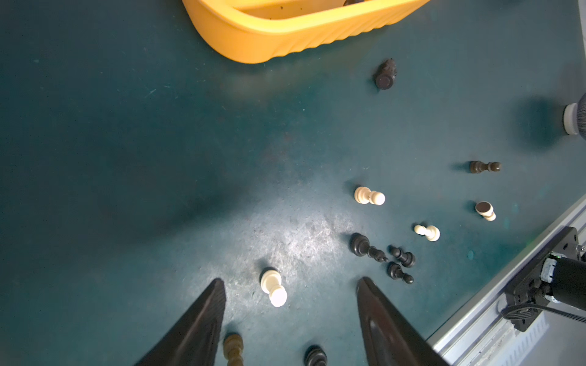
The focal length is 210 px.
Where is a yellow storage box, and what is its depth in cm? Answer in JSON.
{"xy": [255, 31], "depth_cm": 10.4}
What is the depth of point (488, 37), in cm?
26.9
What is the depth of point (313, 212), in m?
0.185
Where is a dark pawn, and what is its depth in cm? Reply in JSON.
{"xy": [479, 166], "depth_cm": 25.2}
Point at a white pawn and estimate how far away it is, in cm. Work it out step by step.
Position in the image: (271, 286)
Edge pixels: (267, 271), (279, 306)
Span in the image = sqrt((279 - 267)^2 + (306 - 271)^2) = 37 px
Physical span: about 2.7 cm
Distance from the camera = focal length * physical span / span in the image = 210 * 2.7 / 37 = 15.3 cm
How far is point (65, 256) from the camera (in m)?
0.127
